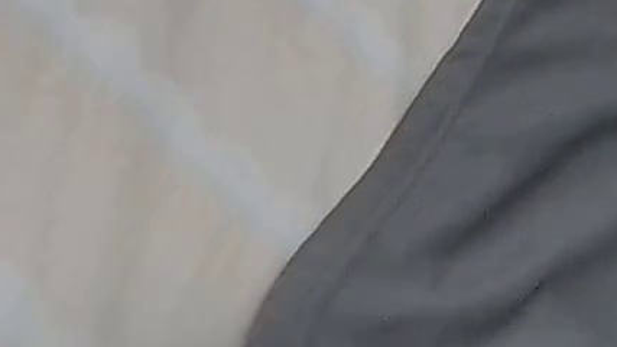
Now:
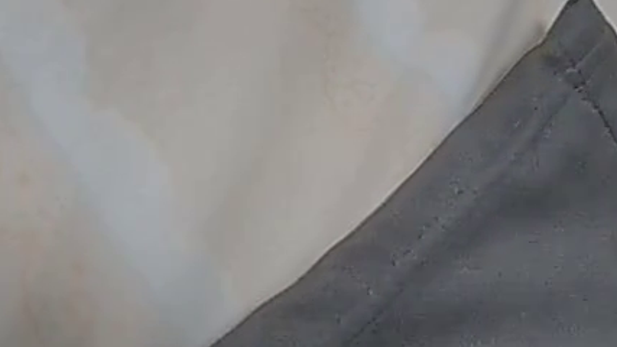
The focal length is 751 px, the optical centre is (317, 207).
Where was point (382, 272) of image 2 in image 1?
[488, 42]
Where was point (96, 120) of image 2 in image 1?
[341, 0]
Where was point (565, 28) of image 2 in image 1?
out of view
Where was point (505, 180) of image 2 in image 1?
out of view
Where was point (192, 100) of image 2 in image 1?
out of view
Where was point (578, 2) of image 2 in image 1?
out of view
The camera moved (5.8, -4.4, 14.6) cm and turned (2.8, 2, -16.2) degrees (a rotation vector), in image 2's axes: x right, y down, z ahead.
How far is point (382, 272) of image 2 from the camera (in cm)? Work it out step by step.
Same point in image 1: (488, 42)
Lens distortion: small
Without the rotation = (488, 42) rotated by (-2.8, -2, 16.2) degrees = (493, 130)
Parallax in y = 130 - 272 = -142 px
Pixels from centre = 130 - 207 = -77 px
Depth = (focal length × move down - pixels from centre × move ahead) / parallax = (751 × (-4.4) - (-77) × 14.6) / (-142) = (-3304.4 - (-1124.2)) / (-142) = -2180.2 / (-142) = 15.4 cm
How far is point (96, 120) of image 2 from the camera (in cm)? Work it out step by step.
Same point in image 1: (341, 0)
Lens distortion: too large to triangulate
Depth ≈ 13.0 cm
